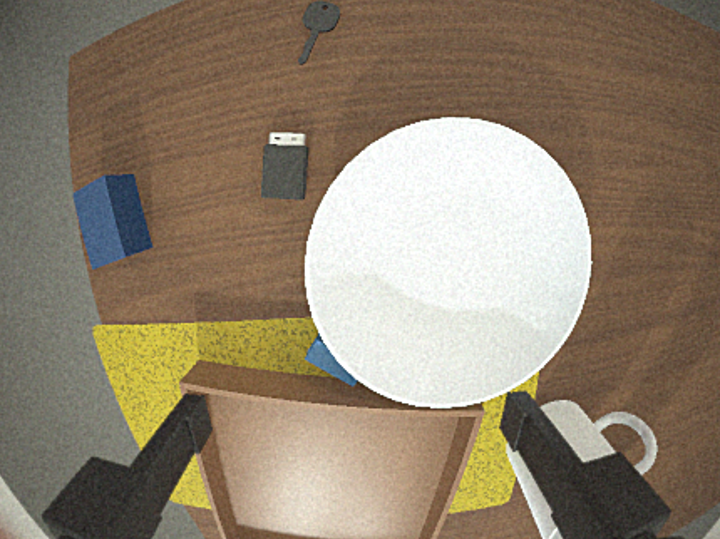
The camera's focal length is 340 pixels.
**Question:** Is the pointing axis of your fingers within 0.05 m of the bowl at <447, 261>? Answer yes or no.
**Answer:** No.

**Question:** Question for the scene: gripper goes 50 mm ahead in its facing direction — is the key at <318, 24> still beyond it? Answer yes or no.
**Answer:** Yes.

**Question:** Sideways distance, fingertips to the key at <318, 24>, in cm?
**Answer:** About 2.4 cm to the left.

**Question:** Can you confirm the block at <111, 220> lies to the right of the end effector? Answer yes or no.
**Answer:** No.

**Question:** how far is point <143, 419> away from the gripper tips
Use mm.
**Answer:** Something like 283 mm.

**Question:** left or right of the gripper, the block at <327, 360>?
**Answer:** Easy: left.

